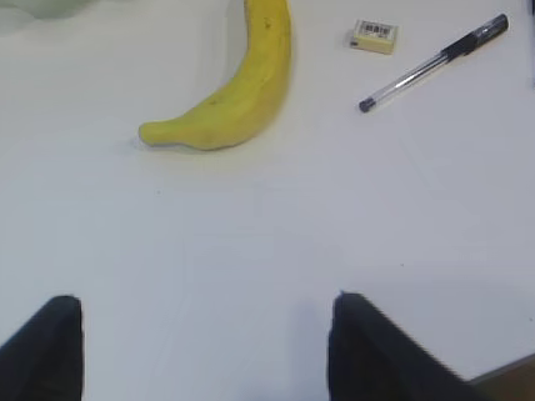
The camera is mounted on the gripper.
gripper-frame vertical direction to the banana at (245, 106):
down
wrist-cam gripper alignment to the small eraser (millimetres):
132 right, then 3 up
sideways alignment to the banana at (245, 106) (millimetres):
30 right
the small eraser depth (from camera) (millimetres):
478
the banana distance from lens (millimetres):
415
